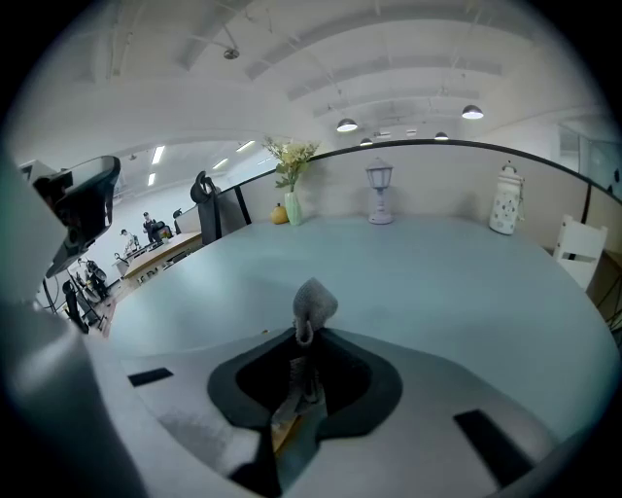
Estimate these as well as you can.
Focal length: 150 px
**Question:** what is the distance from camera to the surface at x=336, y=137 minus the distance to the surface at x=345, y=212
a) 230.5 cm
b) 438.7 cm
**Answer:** b) 438.7 cm

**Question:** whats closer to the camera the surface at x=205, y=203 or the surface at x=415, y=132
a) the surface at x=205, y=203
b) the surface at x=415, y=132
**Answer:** a) the surface at x=205, y=203

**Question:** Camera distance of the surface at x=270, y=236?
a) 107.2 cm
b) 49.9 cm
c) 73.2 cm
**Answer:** b) 49.9 cm

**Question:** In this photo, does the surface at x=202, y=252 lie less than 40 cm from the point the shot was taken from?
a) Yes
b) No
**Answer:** b) No

